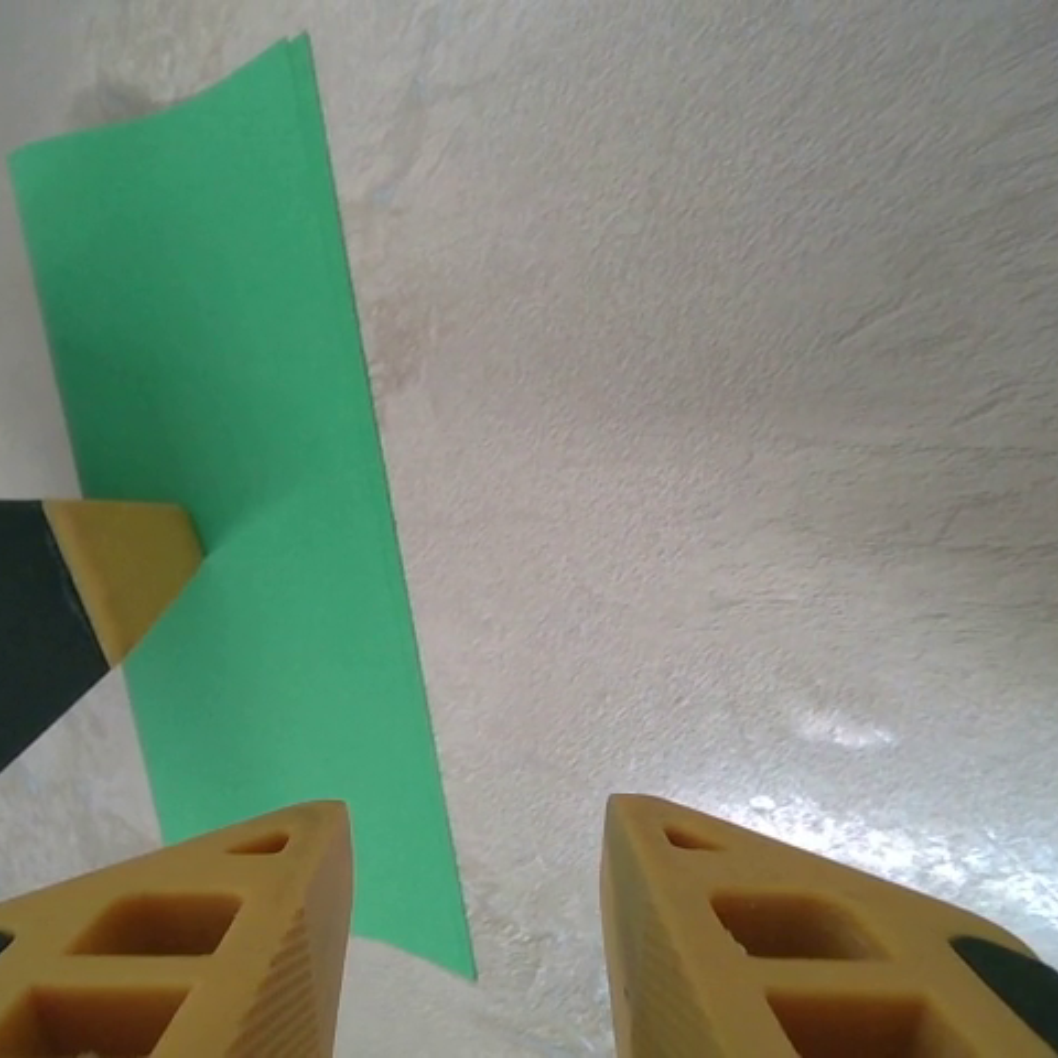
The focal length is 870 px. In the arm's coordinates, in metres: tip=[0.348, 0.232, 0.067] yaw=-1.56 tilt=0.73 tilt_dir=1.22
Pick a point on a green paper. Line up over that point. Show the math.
Green paper: at (181, 230)
Going straight down, the gripper lands at: (711, 679)
Gap right in the image ≈ -0.133 m
Gap up in the image ≈ 0.075 m
Image right, in the arm's axes = (cos(yaw), sin(yaw)) = (cos(-1.56), sin(-1.56)) = (0.011, -1.000)
Image up, in the arm's axes = (-sin(yaw), cos(yaw)) = (1.000, 0.011)
Move = gap right × image right + gap up × image up = -0.133 × (0.011, -1.000) + 0.075 × (1.000, 0.011) = (0.074, 0.134) m
New position = tip + move = (0.348, 0.232) + (0.074, 0.134) = (0.422, 0.366) m
Distance to move = √(0.074² + 0.134²) = 0.153 m
Lined up to begin with (within 0.02 m)? 0.153 ≥ 0.02, so no
